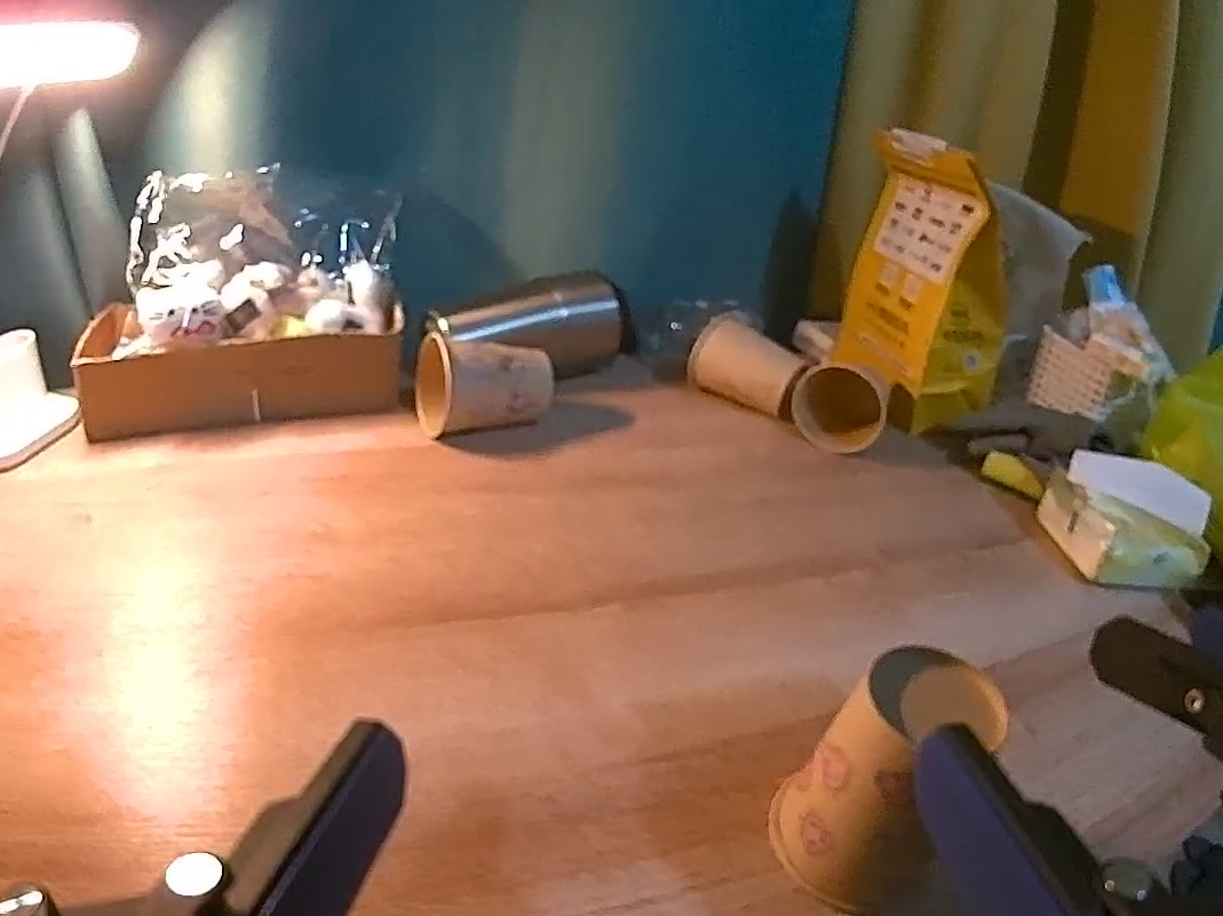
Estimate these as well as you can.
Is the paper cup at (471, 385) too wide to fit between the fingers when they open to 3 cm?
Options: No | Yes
Yes
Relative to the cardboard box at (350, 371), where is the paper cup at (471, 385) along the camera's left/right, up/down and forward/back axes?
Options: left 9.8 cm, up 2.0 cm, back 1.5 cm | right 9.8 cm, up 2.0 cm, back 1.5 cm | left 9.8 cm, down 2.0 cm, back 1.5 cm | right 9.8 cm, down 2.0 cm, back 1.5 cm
right 9.8 cm, down 2.0 cm, back 1.5 cm
